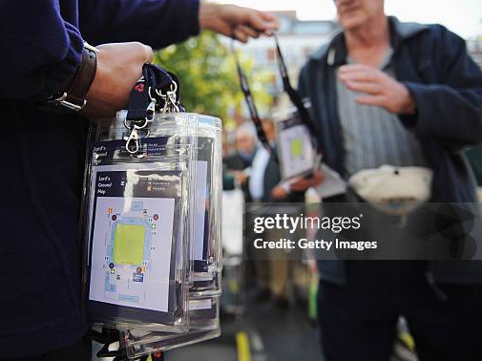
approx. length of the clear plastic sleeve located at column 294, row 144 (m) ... 0.135
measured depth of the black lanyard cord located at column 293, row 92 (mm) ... 1177
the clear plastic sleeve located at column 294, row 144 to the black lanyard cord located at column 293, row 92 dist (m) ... 0.117
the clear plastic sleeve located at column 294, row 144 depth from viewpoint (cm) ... 124.3
